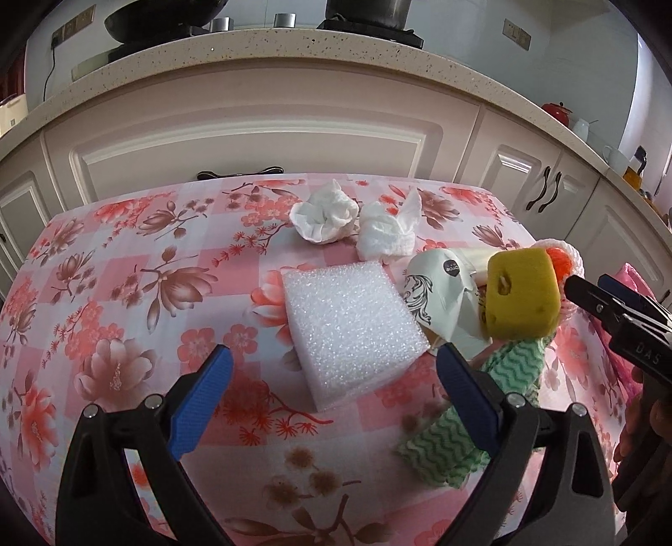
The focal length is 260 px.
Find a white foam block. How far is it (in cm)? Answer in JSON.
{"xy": [355, 334], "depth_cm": 12.5}
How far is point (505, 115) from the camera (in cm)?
31.4
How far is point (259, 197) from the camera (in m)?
0.29
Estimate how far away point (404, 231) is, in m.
0.21
